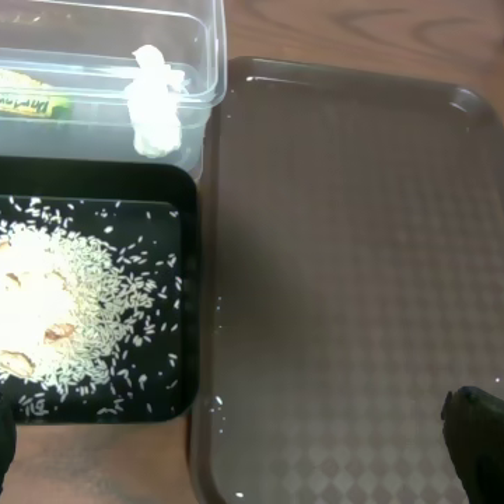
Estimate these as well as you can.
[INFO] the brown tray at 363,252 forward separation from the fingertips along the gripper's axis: 27.4 centimeters
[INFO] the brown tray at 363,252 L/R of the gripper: right
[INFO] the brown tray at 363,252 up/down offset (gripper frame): 9.7 centimeters down
